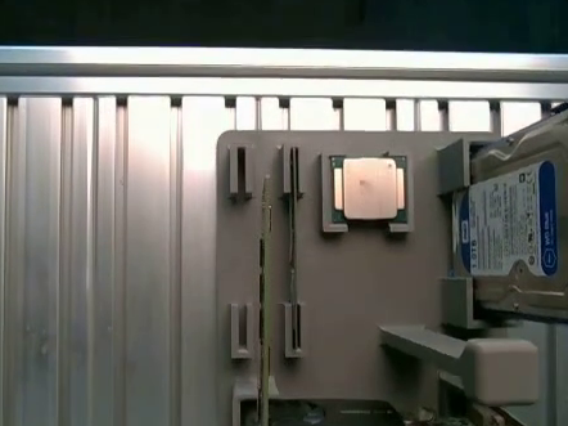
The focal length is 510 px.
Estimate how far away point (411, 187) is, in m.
0.354
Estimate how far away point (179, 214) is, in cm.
36.8
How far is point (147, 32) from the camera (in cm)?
121.9
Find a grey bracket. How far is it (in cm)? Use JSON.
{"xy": [243, 175], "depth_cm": 34.8}
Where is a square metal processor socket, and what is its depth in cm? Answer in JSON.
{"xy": [372, 180], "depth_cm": 35.1}
